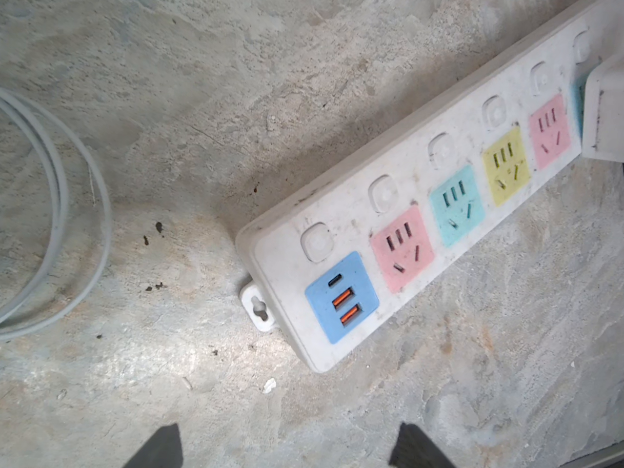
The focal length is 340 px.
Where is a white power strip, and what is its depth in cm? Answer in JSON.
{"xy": [362, 237], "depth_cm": 16.7}
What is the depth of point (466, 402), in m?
0.263
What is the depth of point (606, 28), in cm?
21.5
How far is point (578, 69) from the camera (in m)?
0.212
